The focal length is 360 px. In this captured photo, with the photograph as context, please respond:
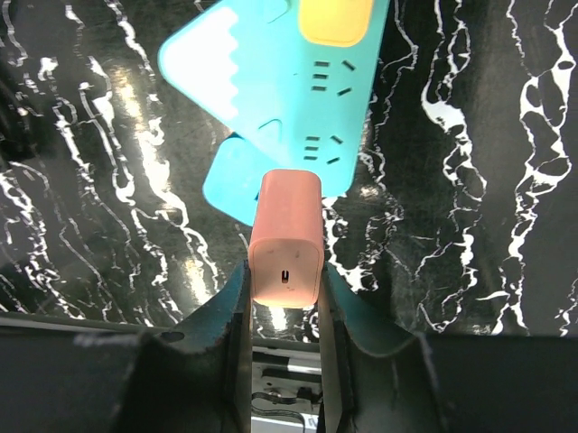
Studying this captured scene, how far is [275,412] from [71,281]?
11.11 inches

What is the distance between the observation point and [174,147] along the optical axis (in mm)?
275

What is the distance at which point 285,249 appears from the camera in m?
0.126

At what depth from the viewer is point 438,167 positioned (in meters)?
0.238

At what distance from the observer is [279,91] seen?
0.634 feet

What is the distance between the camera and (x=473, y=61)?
7.89 inches

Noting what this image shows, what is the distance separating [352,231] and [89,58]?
232 millimetres

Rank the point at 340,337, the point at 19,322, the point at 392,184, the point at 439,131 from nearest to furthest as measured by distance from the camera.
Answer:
the point at 340,337 < the point at 439,131 < the point at 392,184 < the point at 19,322

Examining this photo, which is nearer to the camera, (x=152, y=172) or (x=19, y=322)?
(x=152, y=172)

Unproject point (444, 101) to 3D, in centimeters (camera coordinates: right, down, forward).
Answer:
(9.3, -7.3, 21.5)

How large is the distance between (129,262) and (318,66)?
281 millimetres

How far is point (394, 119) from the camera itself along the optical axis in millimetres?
228

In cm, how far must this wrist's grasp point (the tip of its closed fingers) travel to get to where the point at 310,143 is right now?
9.0

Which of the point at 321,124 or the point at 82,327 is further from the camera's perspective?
the point at 82,327

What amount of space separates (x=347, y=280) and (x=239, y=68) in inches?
7.77

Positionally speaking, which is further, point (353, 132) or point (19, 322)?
point (19, 322)

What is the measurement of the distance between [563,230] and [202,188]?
0.881 feet

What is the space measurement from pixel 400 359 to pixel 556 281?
0.293 metres

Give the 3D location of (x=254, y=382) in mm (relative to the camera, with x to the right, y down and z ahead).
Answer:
(-12, 51, 110)

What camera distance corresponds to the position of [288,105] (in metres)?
0.198

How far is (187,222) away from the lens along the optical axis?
31.4 cm

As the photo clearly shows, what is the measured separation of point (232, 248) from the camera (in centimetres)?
32.0

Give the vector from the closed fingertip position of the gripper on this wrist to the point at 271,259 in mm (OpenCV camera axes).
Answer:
(-6, -5, -20)

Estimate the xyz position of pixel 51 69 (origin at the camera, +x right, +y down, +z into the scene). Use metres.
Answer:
(-0.180, -0.112, 0.261)

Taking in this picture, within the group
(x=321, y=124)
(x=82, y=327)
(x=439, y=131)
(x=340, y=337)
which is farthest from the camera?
(x=82, y=327)

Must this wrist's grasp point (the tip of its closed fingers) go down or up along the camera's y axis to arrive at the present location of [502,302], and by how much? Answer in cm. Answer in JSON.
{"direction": "down", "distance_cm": 4.8}

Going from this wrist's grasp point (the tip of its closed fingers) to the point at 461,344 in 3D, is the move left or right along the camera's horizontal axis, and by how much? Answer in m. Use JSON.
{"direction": "right", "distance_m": 0.018}
